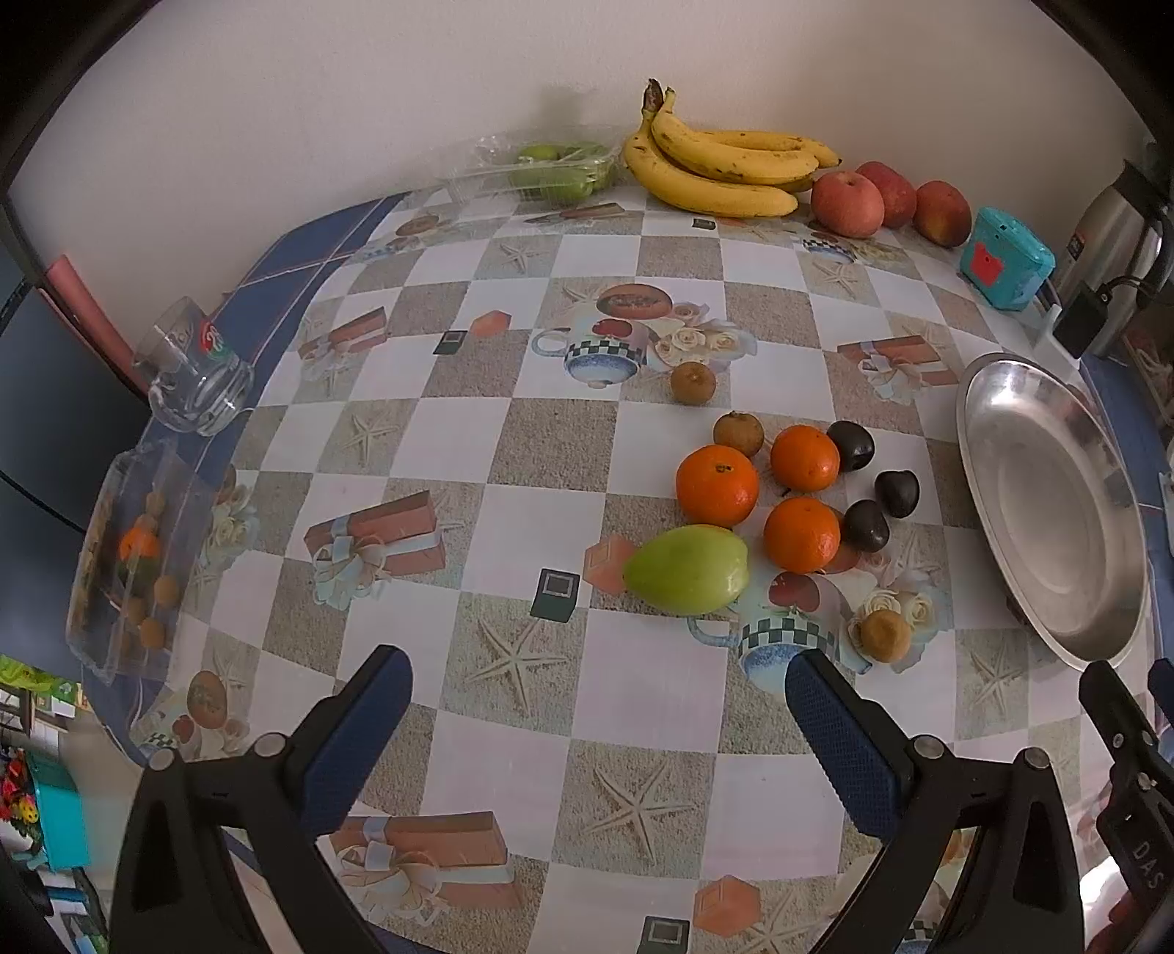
Do you know how wide the green mango is (mm)?

54

